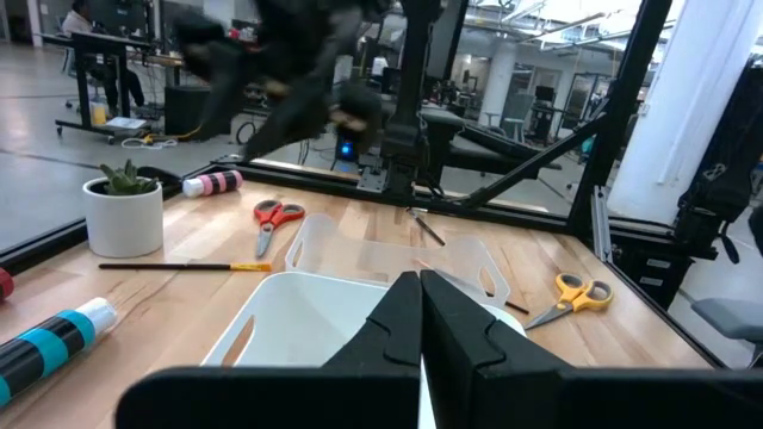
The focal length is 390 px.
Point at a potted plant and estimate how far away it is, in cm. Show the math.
Position in the image: (123, 196)
Edge pixels: (120, 169), (127, 257)
Size in pixels = sqrt((127 - 120)^2 + (257 - 169)^2) = 88 px
Real size: about 9.8 cm
Distance = focal length * real size / size in pixels = 390 * 9.8 / 88 = 43.4 cm
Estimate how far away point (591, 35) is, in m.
3.83
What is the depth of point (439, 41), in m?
1.04
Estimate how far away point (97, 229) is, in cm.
41.5
